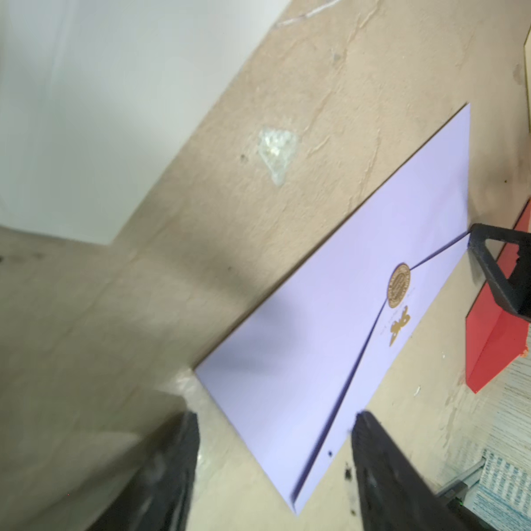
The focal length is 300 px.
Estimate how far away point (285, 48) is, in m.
0.091
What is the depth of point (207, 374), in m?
0.097
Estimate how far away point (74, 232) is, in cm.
6.3
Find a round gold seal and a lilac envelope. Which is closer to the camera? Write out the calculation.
Round gold seal: pixel (400, 281), depth ≈ 17.7 cm
Lilac envelope: pixel (294, 373), depth ≈ 12.7 cm
Compare the depths: 12.7 < 17.7
Closer to the camera: lilac envelope
